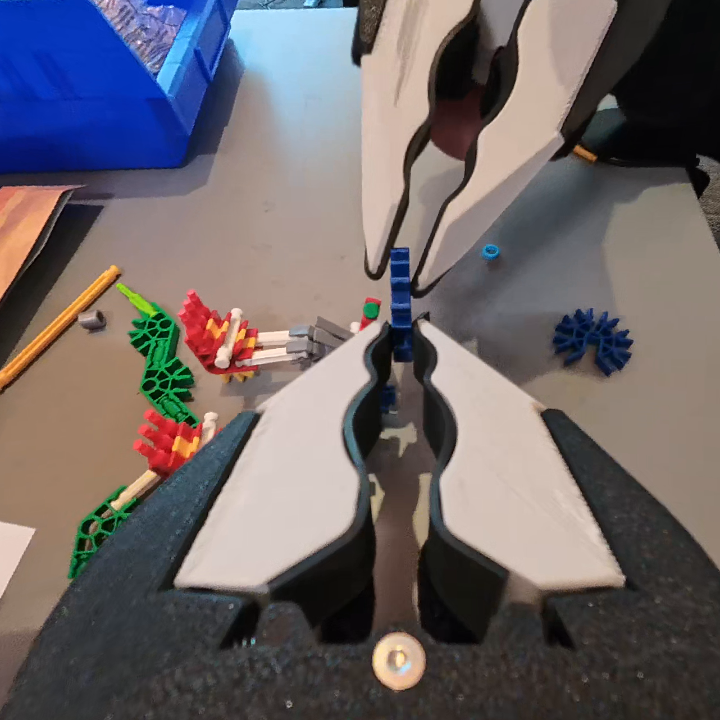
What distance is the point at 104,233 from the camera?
0.303 meters

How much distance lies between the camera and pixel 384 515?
0.192 metres

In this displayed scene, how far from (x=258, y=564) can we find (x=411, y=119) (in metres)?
0.129

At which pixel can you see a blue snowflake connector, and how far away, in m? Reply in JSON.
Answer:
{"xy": [592, 340], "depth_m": 0.217}

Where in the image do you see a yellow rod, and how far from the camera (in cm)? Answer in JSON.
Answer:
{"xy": [53, 328], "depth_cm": 26.0}

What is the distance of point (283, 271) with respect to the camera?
27.1cm

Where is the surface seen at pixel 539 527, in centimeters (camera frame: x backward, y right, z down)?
(-6.7, 2.8, 2.6)

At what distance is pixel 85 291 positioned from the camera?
27.0 cm

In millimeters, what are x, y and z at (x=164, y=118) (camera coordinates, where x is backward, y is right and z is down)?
(-294, -115, -146)

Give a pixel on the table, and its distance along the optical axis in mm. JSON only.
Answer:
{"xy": [669, 445], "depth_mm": 189}

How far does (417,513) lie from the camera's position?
7.49 inches

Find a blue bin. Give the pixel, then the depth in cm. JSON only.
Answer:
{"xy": [44, 89], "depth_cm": 28.2}

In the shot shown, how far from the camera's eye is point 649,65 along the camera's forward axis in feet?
0.767

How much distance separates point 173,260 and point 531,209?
0.219m

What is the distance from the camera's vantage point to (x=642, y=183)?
0.275 m

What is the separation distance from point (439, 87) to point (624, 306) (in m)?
0.147

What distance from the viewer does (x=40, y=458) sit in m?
0.226

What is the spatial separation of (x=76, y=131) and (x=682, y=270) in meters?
0.374
